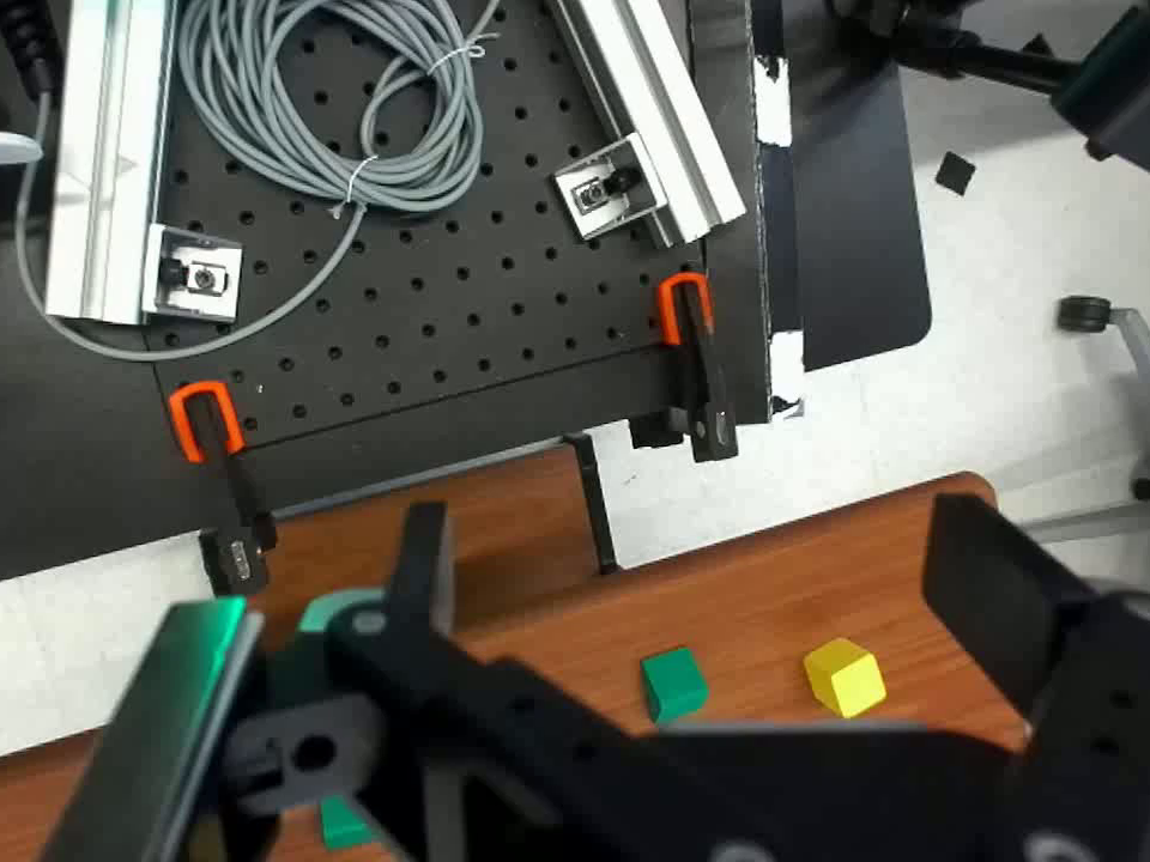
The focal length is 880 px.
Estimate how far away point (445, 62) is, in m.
0.434
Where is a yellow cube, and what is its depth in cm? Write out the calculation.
Location: (847, 678)
Edge pixels: (811, 691), (878, 665)
Size in pixels = sqrt((878 - 811)^2 + (691 - 665)^2) = 72 px
True size: about 4.1 cm
Depth = focal length * true size / size in pixels = 880 * 4.1 / 72 = 50.1 cm
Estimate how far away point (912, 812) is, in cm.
8.4
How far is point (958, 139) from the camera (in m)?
1.372
